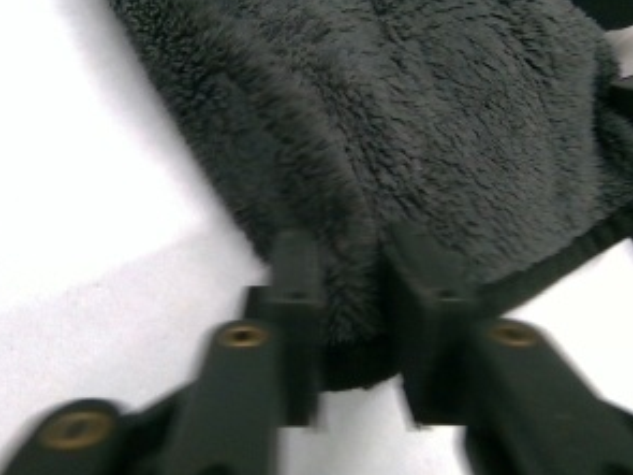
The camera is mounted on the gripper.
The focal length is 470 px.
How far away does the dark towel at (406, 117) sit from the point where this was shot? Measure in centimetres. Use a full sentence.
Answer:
From the viewpoint of this photo, the dark towel at (406, 117) is 12.2 cm away.
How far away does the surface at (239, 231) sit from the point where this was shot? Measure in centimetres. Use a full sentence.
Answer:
From the viewpoint of this photo, the surface at (239, 231) is 9.8 cm away.
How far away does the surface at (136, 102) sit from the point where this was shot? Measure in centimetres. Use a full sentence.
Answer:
From the viewpoint of this photo, the surface at (136, 102) is 9.8 cm away.
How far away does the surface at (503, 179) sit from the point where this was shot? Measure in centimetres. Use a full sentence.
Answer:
From the viewpoint of this photo, the surface at (503, 179) is 13.0 cm away.
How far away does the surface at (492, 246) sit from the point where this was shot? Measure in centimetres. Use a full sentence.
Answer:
From the viewpoint of this photo, the surface at (492, 246) is 12.2 cm away.
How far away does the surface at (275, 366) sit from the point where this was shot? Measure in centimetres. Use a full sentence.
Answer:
From the viewpoint of this photo, the surface at (275, 366) is 6.2 cm away.
